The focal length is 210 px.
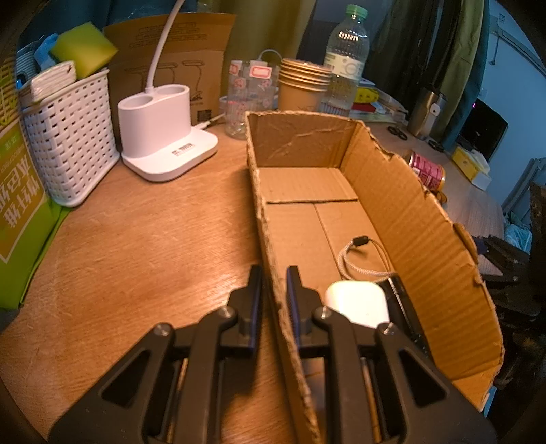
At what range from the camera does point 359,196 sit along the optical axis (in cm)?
20.6

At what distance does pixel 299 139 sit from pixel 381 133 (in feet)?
1.019

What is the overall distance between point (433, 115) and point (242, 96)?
50.8cm

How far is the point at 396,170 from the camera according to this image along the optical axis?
0.154 metres

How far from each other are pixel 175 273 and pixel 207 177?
0.106 metres

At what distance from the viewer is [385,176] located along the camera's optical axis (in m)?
0.168

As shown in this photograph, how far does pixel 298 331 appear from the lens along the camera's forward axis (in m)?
0.072

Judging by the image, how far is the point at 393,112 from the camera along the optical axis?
480mm

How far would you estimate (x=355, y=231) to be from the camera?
7.09 inches

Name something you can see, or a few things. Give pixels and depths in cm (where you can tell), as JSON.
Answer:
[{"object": "steel flask", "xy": [426, 113], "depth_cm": 38.5}, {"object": "green package", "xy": [17, 205]}, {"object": "water bottle", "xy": [346, 58]}, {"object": "open cardboard box", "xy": [419, 219], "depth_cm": 13.2}, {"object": "white basket", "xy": [72, 137]}, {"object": "cord strap", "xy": [358, 260]}]

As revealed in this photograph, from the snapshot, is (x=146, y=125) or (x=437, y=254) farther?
(x=146, y=125)

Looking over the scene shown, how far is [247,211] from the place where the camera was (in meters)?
0.180

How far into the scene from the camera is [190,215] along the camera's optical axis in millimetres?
167

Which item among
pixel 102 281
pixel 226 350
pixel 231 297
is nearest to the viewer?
pixel 226 350

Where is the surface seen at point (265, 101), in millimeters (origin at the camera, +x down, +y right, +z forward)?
(-147, -6, 229)

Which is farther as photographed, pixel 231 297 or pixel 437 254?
pixel 437 254

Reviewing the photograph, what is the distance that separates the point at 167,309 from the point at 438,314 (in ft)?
0.622

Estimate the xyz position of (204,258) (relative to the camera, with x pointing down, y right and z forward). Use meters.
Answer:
(0.027, -0.047, 0.144)
